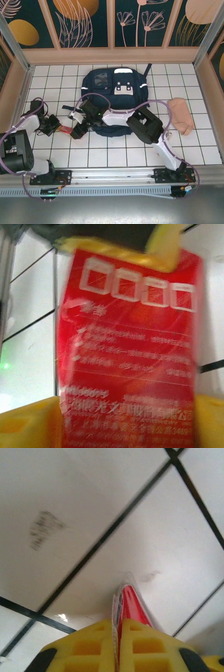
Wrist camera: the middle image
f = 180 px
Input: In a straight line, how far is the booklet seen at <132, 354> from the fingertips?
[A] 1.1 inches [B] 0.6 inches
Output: A
